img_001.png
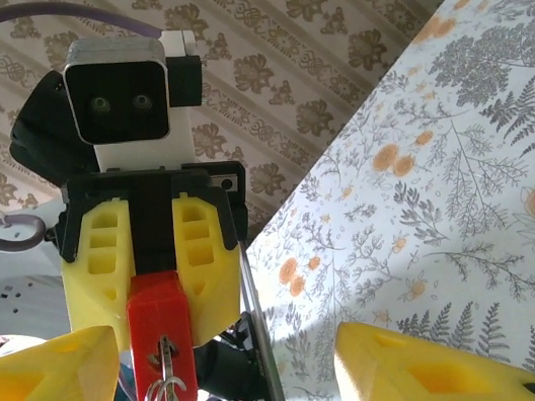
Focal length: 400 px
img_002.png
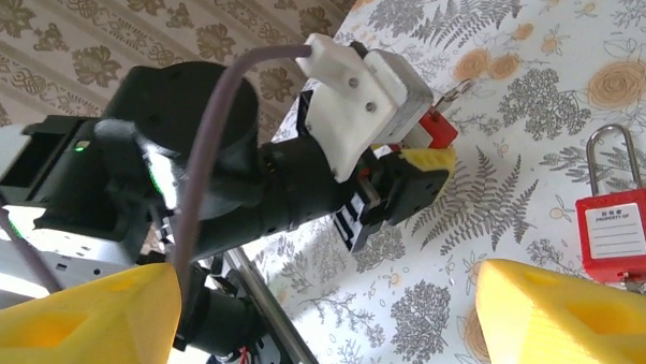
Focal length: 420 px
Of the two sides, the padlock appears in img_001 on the left.
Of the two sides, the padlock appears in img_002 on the right.
